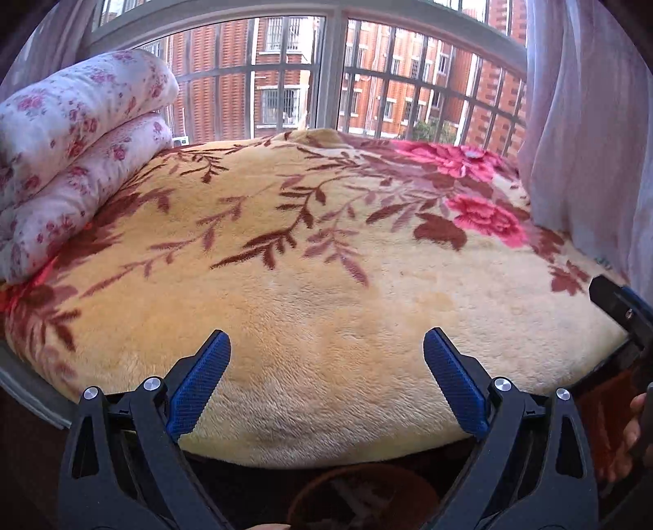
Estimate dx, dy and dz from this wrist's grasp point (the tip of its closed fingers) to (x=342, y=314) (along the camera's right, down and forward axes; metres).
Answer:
(0.012, 0.007, 0.079)

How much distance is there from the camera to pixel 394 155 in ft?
1.97

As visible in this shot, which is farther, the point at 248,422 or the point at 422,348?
the point at 422,348

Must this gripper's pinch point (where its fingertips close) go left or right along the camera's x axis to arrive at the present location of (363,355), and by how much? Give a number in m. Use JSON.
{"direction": "right", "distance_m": 0.026}

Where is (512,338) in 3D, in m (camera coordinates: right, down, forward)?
(0.181, 0.073, 0.191)

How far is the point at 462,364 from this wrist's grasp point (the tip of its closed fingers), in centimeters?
7.2

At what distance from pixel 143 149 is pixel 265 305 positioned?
1.668 feet

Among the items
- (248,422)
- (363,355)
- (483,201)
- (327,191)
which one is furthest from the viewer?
(483,201)

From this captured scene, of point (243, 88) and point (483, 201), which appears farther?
point (243, 88)

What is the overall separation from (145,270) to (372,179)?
424mm

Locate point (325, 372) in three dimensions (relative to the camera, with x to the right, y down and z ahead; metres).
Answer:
(-0.002, 0.075, 0.164)

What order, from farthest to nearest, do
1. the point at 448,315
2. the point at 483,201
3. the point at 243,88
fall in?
the point at 243,88 → the point at 483,201 → the point at 448,315

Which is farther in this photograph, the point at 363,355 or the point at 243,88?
the point at 243,88

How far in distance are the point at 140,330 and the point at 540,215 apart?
756 millimetres

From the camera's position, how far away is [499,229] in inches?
15.88

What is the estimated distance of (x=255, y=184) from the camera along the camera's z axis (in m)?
0.41

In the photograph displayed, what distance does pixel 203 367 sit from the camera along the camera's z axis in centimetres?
8.4

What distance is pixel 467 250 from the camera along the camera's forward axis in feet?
1.12

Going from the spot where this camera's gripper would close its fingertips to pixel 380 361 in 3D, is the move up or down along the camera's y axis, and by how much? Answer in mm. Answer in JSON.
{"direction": "down", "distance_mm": 36}

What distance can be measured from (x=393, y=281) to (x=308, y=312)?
3.83 inches

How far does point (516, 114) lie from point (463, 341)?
41.04 inches

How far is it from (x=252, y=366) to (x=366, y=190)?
36.0 centimetres

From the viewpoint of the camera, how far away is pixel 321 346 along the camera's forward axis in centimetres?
18.0

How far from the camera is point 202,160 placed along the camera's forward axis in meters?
0.48

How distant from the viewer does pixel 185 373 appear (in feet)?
0.24

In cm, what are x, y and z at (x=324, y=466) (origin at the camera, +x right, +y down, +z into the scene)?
(-0.3, 14.6, 13.9)

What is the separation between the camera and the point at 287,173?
454mm
